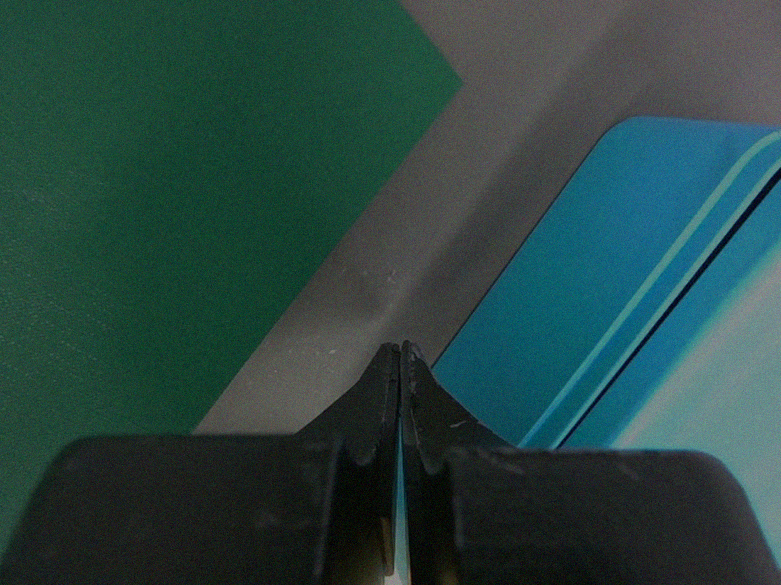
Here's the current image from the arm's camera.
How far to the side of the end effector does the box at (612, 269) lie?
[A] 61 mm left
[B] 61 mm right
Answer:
B
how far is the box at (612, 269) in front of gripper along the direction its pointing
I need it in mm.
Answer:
13 mm
